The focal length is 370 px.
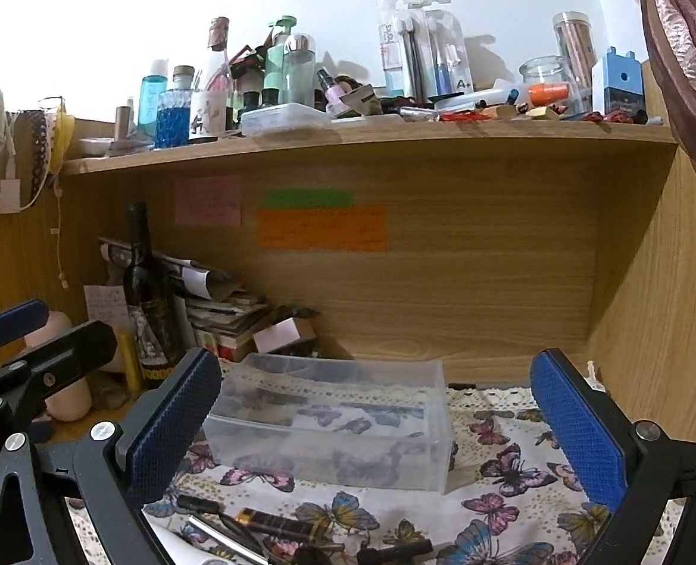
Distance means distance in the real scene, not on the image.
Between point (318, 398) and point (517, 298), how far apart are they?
0.321 m

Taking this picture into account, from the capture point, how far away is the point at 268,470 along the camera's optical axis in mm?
351

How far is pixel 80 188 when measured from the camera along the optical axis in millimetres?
466

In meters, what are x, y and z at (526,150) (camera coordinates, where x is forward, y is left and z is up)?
(0.344, -0.191, 0.140)

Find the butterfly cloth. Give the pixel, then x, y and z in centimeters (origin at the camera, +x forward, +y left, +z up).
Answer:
(504, 523), at (26.5, -13.8, -22.7)

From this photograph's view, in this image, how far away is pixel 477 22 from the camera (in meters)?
0.428

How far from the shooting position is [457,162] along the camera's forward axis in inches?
18.70

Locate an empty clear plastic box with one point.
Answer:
(337, 427)

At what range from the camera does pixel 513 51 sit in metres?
0.427

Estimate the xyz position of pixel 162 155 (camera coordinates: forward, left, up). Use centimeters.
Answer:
(35.1, 20.6, 13.4)

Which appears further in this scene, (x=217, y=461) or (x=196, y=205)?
(x=196, y=205)

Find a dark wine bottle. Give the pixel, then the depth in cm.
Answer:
(147, 297), 44.4 cm

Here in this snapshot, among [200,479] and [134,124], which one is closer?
[200,479]

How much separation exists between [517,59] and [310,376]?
21.80 inches

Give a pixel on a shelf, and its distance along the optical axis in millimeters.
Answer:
(373,136), 293 millimeters

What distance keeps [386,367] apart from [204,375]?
1.259 ft

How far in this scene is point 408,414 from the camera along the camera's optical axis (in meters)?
0.465

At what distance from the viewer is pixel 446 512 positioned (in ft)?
0.956

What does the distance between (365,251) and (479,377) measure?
0.878 ft

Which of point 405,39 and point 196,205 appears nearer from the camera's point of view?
point 405,39

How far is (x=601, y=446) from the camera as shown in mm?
62

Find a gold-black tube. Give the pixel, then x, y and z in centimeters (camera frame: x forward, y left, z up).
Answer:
(281,523), at (27.9, 6.4, -21.9)
